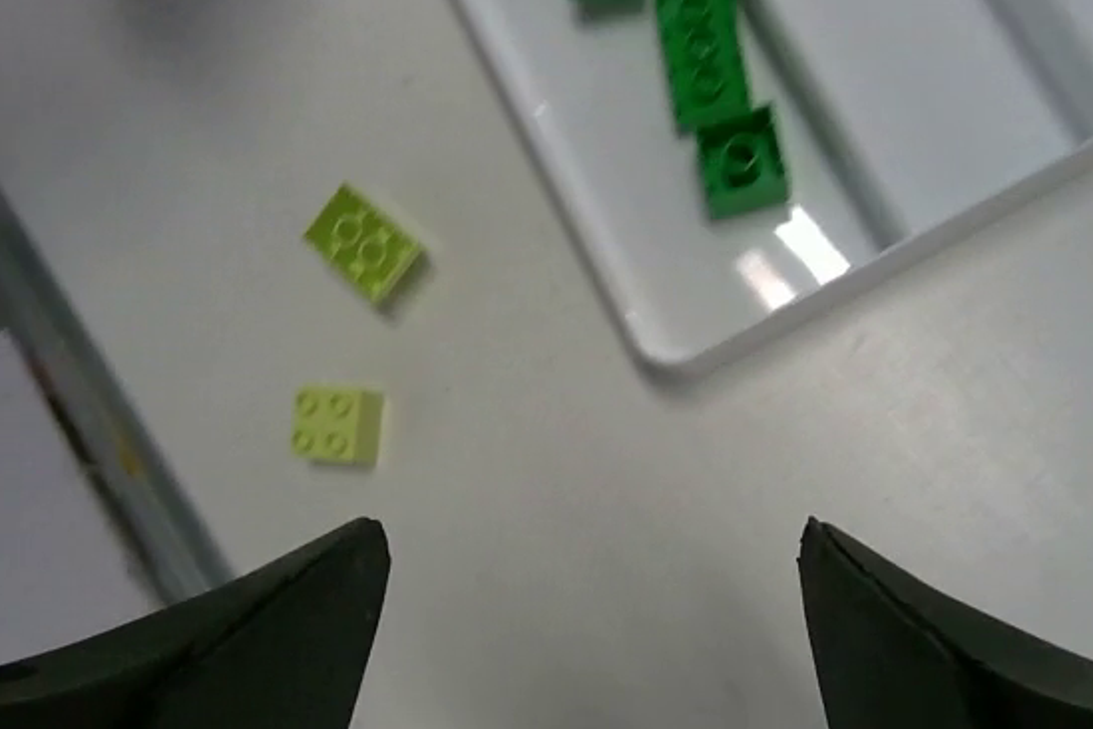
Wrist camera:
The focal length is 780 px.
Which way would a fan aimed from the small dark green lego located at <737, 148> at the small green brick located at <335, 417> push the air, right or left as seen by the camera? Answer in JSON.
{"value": "left"}
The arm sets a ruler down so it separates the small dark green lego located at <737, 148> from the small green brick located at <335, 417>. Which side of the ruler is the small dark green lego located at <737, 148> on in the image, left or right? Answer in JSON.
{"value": "right"}
